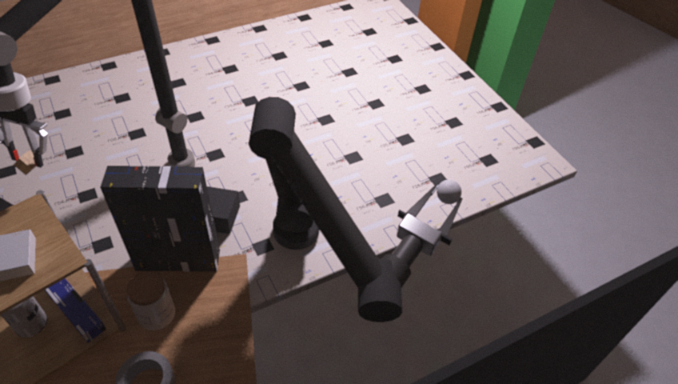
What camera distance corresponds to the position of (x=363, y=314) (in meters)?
1.14

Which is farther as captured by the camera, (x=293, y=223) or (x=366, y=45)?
(x=366, y=45)

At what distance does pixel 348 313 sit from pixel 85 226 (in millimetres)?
981

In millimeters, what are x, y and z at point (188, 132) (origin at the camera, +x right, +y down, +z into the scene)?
(-437, -173, 1645)

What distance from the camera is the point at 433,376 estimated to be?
3.394 ft

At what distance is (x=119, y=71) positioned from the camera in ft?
5.94

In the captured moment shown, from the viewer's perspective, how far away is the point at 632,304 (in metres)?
1.37

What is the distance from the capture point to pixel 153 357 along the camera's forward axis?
115.0 cm

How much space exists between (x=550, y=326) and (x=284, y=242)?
0.62 meters

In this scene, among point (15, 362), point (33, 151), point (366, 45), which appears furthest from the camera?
point (366, 45)

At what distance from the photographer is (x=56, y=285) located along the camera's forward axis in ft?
4.10

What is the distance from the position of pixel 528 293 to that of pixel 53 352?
5.294 ft

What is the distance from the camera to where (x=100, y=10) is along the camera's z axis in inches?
68.06

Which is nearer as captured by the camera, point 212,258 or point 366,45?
point 212,258

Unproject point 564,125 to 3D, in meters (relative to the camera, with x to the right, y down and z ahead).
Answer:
(1.098, -0.325, 2.758)

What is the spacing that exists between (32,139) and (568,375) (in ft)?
5.05

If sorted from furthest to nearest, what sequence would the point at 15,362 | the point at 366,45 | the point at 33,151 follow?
the point at 366,45 > the point at 15,362 > the point at 33,151

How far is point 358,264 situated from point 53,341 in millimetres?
673

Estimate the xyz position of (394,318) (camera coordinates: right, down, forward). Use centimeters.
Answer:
(11.2, 25.4, 114.2)

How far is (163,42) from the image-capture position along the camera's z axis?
75.06 inches

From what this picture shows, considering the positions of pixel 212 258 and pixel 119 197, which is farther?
pixel 212 258

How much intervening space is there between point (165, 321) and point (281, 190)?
37.8 cm

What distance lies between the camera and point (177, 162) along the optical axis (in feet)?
4.99
